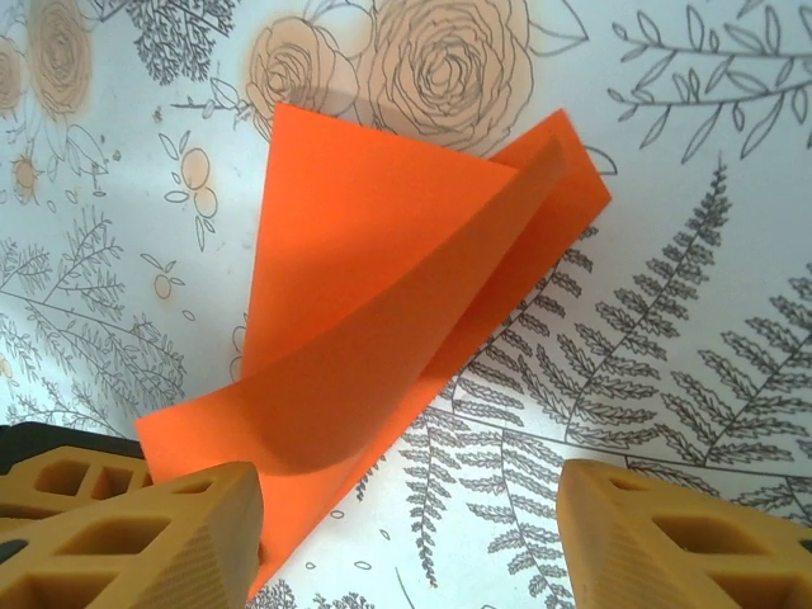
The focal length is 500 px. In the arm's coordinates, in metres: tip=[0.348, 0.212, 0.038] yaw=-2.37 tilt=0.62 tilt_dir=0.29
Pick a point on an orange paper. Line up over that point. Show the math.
Orange paper: pixel (401, 246)
Going straight down, the gripper lands at: (466, 437)
Error right in the image: about -0.011 m
Error up in the image: about 0.043 m
Image right, in the arm's axes = (cos(yaw), sin(yaw)) = (cos(-2.37), sin(-2.37)) = (-0.717, -0.697)
Image up, in the arm's axes = (-sin(yaw), cos(yaw)) = (0.697, -0.717)
Move = error right * image right + error up * image up = -0.011 * (-0.717, -0.697) + 0.043 * (0.697, -0.717) = (0.038, -0.023) m
Target = tip + move = (0.348, 0.212) + (0.038, -0.023) = (0.386, 0.189) m
Length of the move = sqrt(0.038^2 + (-0.023)^2) = 0.044 m
Lined up before the move (within 0.02 m)? 0.044 >= 0.02, so no
